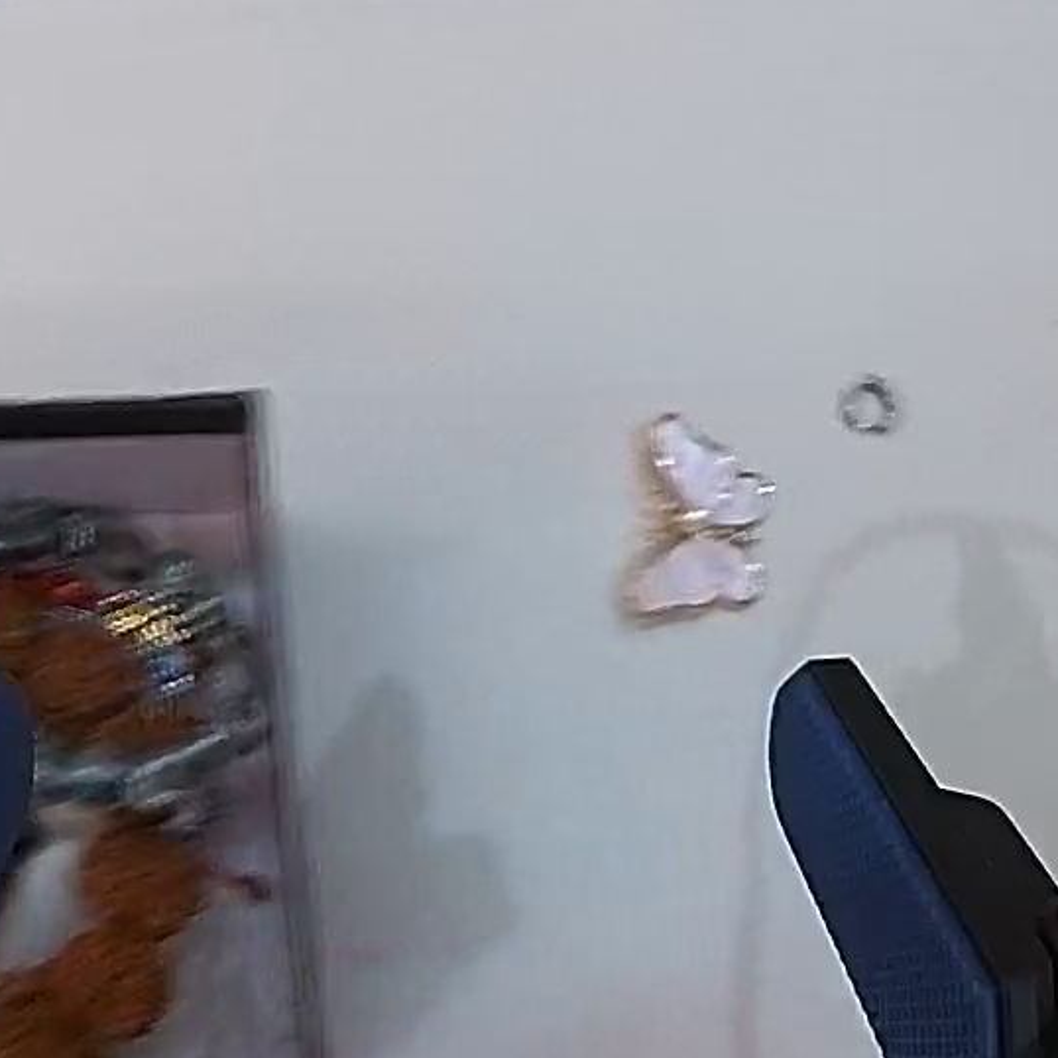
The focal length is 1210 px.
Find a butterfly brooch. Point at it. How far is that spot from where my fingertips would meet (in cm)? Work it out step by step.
Where the fingertips would meet: at (391, 667), depth ≈ 13.1 cm
Butterfly brooch: at (703, 520), depth ≈ 23.4 cm
Ahead = object depth − fingertip depth = 23.4 − 13.1 = 10.3 cm
Right of the fingertips ≈ 6.2 cm
Down from the fingertips ≈ -0.1 cm
Straight-line distance = √(ahead² + right² + down²) = √(10.3² + 6.2² + (-0.1)²) = 12.0 cm
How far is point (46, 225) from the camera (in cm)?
24.5
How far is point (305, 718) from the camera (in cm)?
21.2
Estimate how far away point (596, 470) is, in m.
0.236
